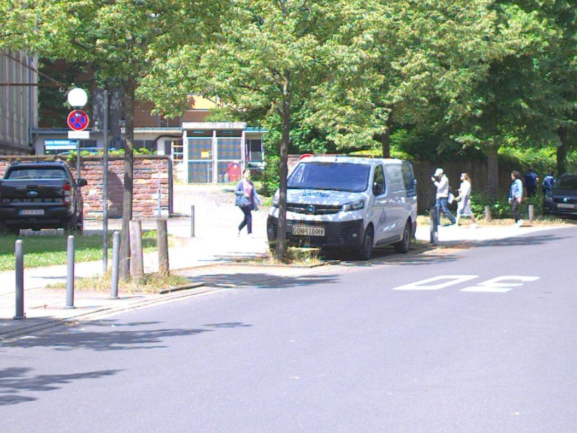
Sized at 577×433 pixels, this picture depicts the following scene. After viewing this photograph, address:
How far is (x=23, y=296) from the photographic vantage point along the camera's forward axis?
22.7m

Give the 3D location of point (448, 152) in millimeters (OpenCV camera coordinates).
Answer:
(5545, -2217, 64829)

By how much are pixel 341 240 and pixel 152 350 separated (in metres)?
18.4

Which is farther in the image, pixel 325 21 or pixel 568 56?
pixel 568 56

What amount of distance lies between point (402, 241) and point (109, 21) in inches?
515

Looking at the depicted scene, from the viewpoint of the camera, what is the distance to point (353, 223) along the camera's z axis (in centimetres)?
3413

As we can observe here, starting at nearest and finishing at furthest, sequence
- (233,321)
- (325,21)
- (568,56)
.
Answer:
1. (233,321)
2. (325,21)
3. (568,56)

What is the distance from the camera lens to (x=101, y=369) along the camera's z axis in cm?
1441

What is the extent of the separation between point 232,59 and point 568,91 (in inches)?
1127

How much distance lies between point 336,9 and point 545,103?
24.4 metres

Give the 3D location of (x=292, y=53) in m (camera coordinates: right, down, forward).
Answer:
(0.06, -2.65, 30.71)

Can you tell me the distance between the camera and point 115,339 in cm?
1734

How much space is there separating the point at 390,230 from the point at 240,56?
17.9ft

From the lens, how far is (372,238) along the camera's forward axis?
3428cm

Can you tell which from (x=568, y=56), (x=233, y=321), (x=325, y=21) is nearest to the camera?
(x=233, y=321)

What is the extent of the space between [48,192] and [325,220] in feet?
33.0

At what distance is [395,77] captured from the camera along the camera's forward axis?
38.3 meters

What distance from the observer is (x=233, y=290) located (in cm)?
2520

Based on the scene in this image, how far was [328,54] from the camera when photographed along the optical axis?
102ft

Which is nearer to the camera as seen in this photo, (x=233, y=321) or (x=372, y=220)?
(x=233, y=321)

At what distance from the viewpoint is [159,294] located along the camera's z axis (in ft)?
76.7

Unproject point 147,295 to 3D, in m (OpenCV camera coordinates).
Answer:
(-1.75, 0.97, 23.24)
